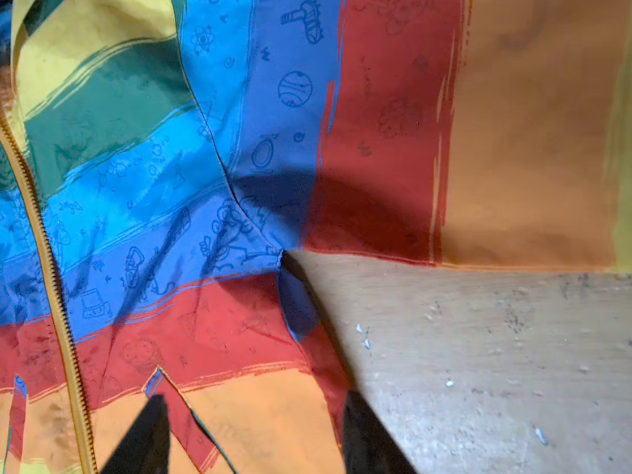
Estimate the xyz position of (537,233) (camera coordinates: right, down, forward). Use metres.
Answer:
(0.086, -0.003, 0.175)

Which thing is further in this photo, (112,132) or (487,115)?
(112,132)

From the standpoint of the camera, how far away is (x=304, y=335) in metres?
0.196

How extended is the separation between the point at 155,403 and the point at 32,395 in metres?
0.311

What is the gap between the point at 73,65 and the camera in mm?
226

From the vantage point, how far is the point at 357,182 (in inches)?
7.55

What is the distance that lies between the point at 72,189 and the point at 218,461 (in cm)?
20.1

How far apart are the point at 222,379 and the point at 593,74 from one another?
0.223 m

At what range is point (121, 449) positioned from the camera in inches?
2.92

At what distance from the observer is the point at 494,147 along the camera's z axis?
0.178 meters

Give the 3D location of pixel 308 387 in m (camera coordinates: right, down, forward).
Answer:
(-0.006, 0.070, 0.203)

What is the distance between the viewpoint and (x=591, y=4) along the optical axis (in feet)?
0.535

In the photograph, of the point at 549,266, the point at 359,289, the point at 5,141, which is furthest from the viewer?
the point at 5,141

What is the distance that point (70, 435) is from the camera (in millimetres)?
286

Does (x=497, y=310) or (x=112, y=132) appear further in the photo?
(x=112, y=132)

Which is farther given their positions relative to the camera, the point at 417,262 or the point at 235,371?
the point at 235,371

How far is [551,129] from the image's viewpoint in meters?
0.171

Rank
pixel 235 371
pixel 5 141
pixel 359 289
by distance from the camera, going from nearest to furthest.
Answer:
pixel 359 289 → pixel 235 371 → pixel 5 141

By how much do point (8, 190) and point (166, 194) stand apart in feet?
0.564

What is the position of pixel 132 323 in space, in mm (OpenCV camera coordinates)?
(-130, 57, 254)

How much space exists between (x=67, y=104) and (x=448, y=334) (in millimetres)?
272

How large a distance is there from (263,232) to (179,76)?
10.9 cm

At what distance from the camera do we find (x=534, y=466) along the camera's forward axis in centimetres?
18.5
